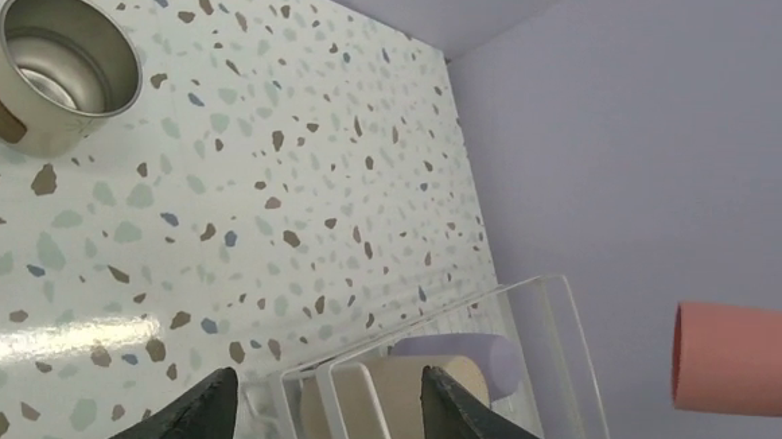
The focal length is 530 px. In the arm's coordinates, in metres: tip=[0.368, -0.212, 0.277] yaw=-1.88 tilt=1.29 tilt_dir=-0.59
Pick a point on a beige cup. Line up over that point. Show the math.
Beige cup: at (62, 72)
Where the gripper would land: (40, 425)
Gap right in the picture ≈ -0.037 m (measured in the arm's xy plane; from this camera angle, the point appears right of the landing spot)
Gap up in the picture ≈ 0.232 m
Picture right, in the arm's axes = (cos(yaw), sin(yaw)) = (cos(-1.88), sin(-1.88)) = (-0.304, -0.953)
Picture up, in the arm's axes = (-sin(yaw), cos(yaw)) = (0.953, -0.304)
Move = gap right × picture right + gap up × picture up = -0.037 × (-0.304, -0.953) + 0.232 × (0.953, -0.304) = (0.232, -0.035) m
New position = tip + move = (0.368, -0.212) + (0.232, -0.035) = (0.600, -0.247) m
Distance to move = √(0.232² + (-0.035)²) = 0.235 m
Lined up already (within 0.02 m)? 0.235 ≥ 0.02, so no
